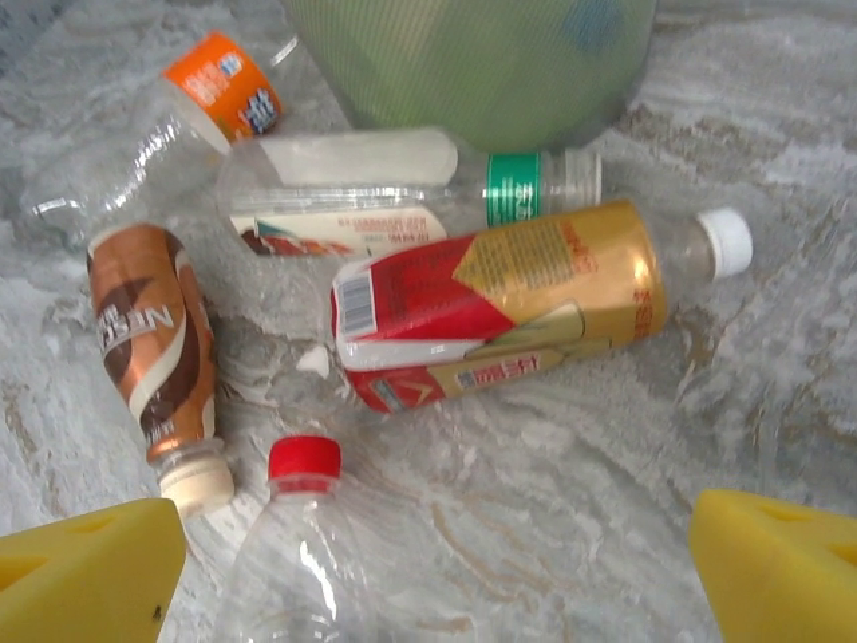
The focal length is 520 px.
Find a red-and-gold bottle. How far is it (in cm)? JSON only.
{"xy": [509, 302], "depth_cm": 21.2}
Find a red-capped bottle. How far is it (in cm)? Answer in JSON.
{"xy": [304, 537], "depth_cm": 24.6}
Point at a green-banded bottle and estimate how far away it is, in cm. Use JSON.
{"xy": [403, 181], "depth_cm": 27.3}
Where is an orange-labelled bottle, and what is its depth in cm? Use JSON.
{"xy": [221, 87], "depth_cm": 34.7}
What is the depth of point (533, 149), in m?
0.307
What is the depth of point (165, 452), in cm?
25.2
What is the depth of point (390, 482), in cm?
25.3
